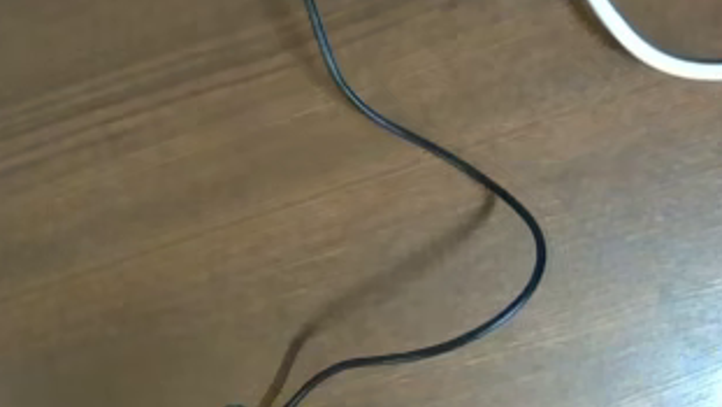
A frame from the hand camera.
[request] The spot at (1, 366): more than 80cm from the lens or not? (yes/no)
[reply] no
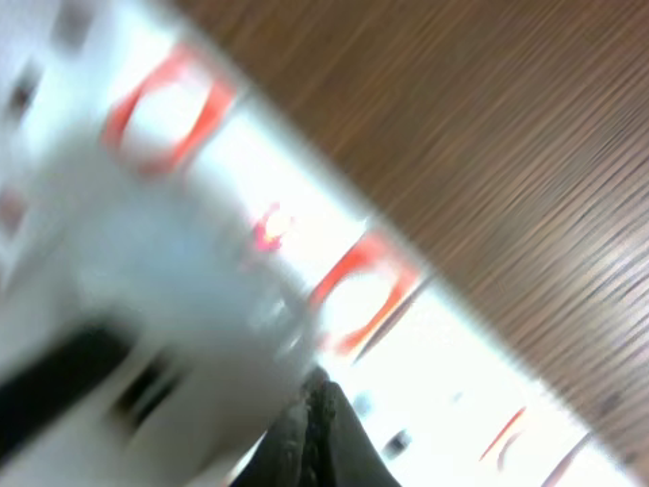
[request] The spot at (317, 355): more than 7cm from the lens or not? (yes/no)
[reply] yes
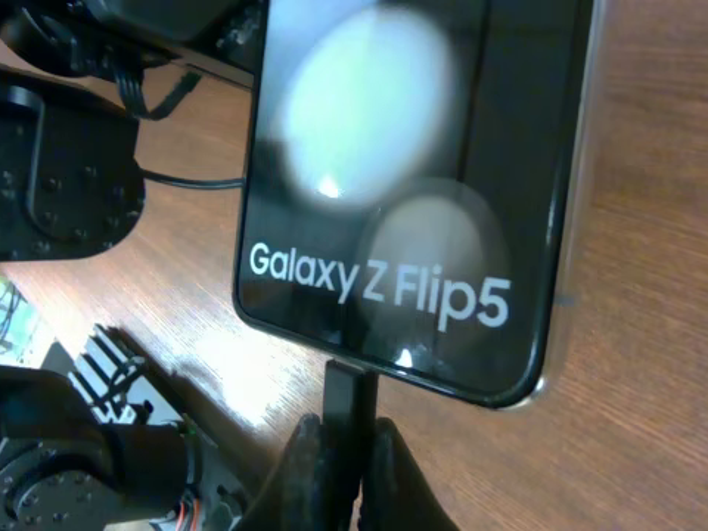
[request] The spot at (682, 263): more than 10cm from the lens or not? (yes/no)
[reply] yes
